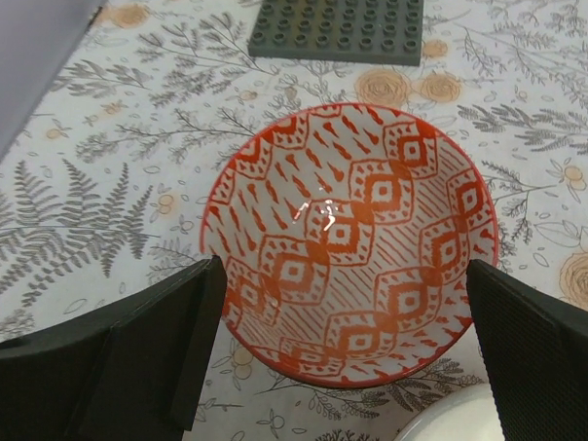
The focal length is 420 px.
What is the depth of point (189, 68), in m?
0.312
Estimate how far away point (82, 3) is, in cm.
39.6
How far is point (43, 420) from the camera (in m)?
0.062
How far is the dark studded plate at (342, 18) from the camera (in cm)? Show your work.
True size ≈ 12.6 cm
Edge pixels: (258, 13), (421, 20)
Size in the image = √((421 - 258)² + (20 - 13)²) = 163 px
Depth = focal length · true size / size in the image = 420 · 12.6 / 163 = 32.5 cm
